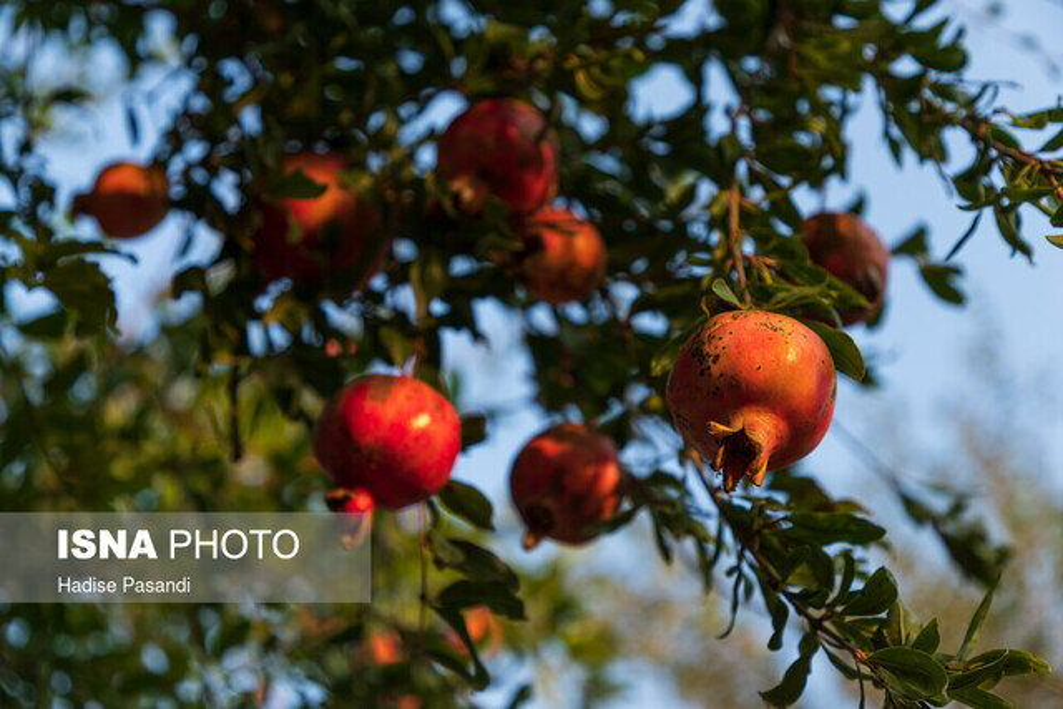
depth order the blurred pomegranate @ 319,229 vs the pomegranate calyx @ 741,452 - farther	The blurred pomegranate.
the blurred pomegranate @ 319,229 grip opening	8.7 centimeters.
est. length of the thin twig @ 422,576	9.6 centimeters.
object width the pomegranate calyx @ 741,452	3.0 centimeters.
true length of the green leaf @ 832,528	5.0 centimeters.
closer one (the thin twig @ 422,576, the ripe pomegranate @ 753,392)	The ripe pomegranate.
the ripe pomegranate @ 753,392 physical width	8.0 centimeters.
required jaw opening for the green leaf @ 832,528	1.6 centimeters.
